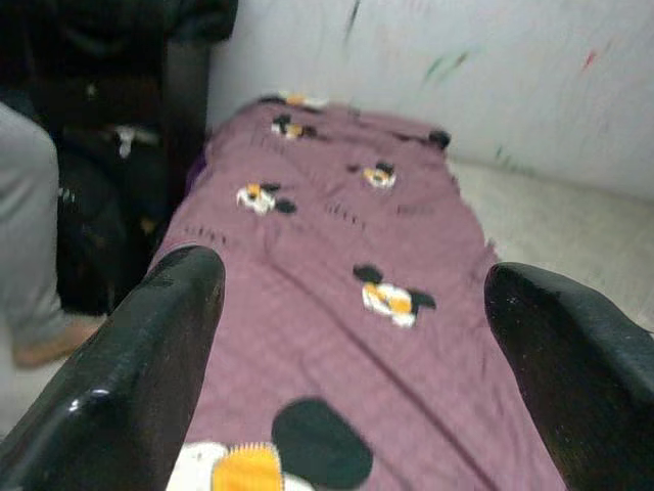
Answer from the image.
Depth comparison of the point at (499, 339) and the point at (622, 330): the farther is the point at (499, 339).
The camera's distance to the point at (353, 218) is greater than its distance to the point at (224, 440) by 42.8 centimetres.
Out of the point at (388, 178) and the point at (462, 464), the one further from the camera is the point at (388, 178).
Looking through the camera, the point at (581, 257) is about 97.7 centimetres away.
Measured in 3D, the distance from the point at (499, 339) to the point at (581, 257) is 104.1 centimetres.
The direct distance between the point at (462, 464) and the point at (224, 440) works out to 25.3 centimetres.
